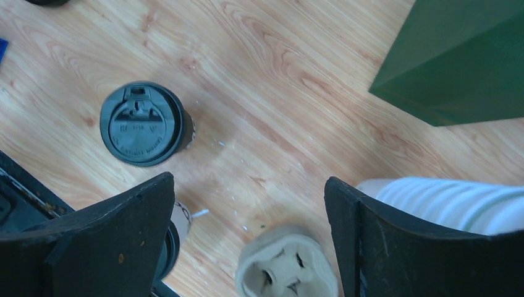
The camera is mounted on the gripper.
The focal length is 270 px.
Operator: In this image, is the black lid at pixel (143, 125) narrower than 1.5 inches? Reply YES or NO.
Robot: NO
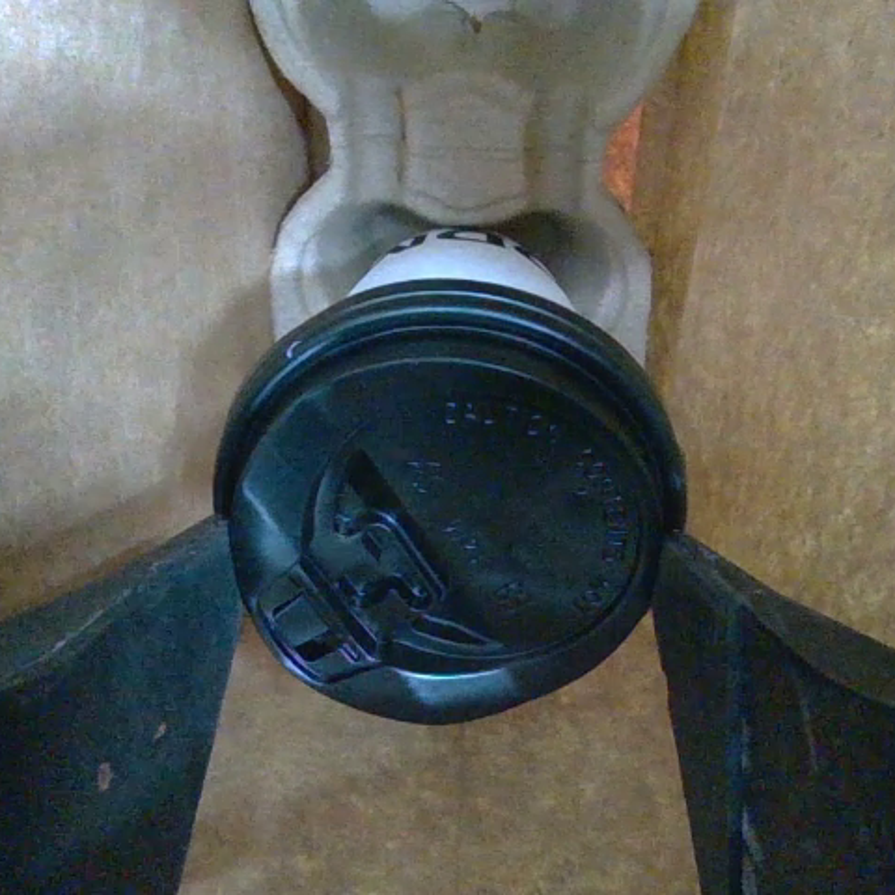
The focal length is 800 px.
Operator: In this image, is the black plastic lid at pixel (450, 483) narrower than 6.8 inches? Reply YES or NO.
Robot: YES
